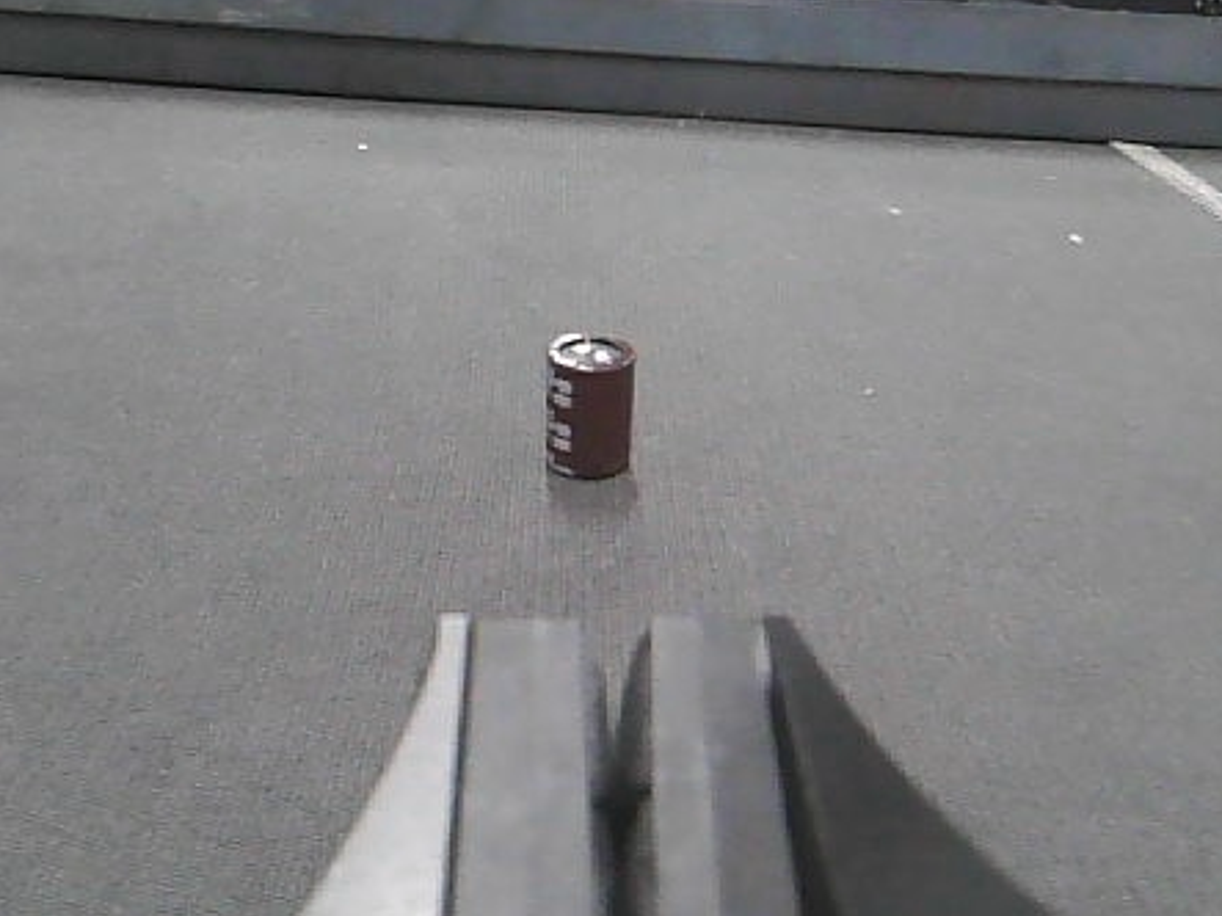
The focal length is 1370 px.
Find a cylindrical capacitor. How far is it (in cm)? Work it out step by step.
Pixel: (591, 409)
Opposite edges: (591, 337), (591, 478)
Apparent size = 478 - 337 = 141 px
Actual size: about 4.7 cm
Depth = focal length * actual size / apparent size = 1370 * 4.7 / 141 = 45.7 cm
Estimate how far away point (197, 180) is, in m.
0.721
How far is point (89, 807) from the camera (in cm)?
31.0
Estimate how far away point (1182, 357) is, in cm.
58.8
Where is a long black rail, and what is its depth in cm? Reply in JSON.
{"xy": [564, 4], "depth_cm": 88.7}
